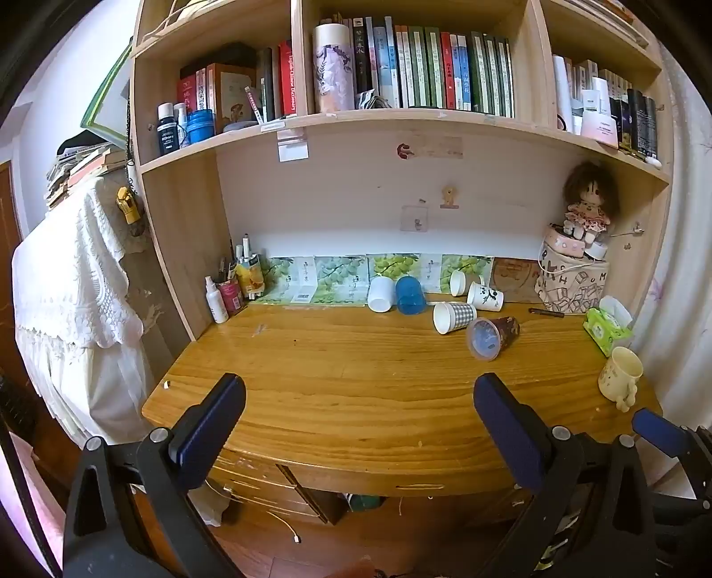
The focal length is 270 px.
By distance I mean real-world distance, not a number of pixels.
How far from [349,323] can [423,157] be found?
0.450m

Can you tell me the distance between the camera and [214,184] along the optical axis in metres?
0.657

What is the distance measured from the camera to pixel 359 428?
0.407 metres

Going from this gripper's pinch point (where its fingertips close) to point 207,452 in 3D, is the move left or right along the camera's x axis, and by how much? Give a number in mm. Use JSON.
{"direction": "left", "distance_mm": 50}

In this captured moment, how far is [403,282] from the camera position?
0.703 metres

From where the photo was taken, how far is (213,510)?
0.671 m

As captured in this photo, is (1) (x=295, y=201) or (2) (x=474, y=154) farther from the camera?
(1) (x=295, y=201)

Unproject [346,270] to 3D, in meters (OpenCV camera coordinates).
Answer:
(-0.031, -0.078, 0.788)

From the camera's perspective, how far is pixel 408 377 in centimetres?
49.7

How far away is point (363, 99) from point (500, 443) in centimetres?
47.0

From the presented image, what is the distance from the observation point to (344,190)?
0.672m

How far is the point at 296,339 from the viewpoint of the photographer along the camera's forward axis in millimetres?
614

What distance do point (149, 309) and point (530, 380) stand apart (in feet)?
2.812

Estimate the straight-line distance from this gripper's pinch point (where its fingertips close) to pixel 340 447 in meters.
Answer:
0.317

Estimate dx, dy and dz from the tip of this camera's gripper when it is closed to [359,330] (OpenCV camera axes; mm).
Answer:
(5, 43, 501)

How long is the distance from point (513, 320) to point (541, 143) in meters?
0.478

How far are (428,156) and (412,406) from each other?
1.852 feet

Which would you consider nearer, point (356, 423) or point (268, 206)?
point (356, 423)

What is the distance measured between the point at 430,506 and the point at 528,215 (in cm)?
106.2

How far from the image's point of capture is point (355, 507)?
30.30 inches

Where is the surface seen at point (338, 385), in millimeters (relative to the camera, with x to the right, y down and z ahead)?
(-35, 165, 491)

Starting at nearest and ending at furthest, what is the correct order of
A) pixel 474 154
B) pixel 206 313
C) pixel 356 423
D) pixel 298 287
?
pixel 356 423
pixel 474 154
pixel 206 313
pixel 298 287

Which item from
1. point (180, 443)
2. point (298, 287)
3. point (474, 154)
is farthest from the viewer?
point (298, 287)

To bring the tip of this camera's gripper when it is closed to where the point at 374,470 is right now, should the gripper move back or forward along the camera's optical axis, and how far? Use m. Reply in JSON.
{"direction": "forward", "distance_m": 0.210}

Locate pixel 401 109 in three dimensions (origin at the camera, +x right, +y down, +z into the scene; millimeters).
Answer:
(62, -261, 312)

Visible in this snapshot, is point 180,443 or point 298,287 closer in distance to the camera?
point 180,443

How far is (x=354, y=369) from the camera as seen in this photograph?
525 mm
